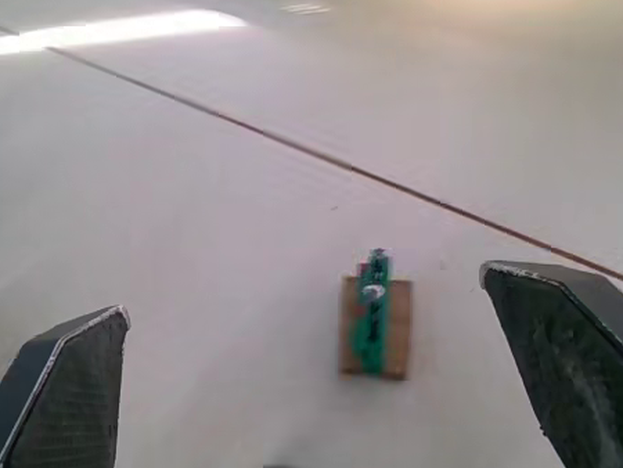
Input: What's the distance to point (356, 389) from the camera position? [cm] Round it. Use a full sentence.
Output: The z-distance from the camera to point (356, 389) is 18 cm.
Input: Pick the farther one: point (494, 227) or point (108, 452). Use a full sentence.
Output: Depth comparison of point (494, 227) and point (108, 452): the farther is point (494, 227).
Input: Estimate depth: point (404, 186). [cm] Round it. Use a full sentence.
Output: The distance between the lens and point (404, 186) is 26 cm.
